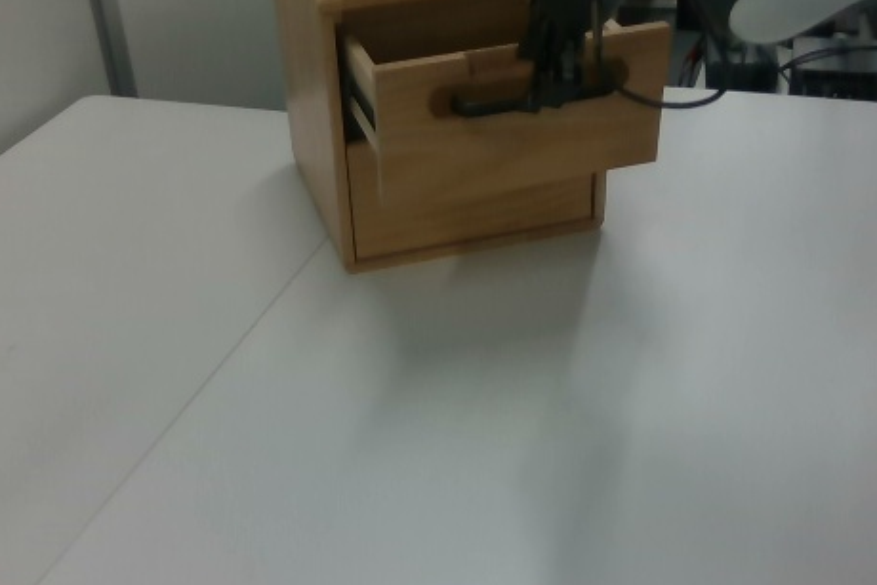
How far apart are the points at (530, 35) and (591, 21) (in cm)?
12.4
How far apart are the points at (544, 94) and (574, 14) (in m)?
0.08
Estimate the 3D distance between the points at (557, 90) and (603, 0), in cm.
9.1
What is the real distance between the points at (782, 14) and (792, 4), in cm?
0.9
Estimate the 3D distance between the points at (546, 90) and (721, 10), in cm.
20.9
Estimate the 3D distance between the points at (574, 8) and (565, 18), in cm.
1.5
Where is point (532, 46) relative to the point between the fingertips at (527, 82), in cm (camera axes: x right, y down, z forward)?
0.5, -3.3, -0.5
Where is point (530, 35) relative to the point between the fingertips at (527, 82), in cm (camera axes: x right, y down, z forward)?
0.1, -3.9, -2.1
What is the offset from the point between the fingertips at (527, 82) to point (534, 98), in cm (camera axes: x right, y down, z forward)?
-0.1, 3.1, -6.8
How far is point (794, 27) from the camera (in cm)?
81.5
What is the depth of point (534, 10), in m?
1.03
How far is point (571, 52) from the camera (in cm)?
98.5
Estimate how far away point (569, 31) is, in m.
0.97
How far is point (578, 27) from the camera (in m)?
0.96
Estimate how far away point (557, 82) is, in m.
0.98
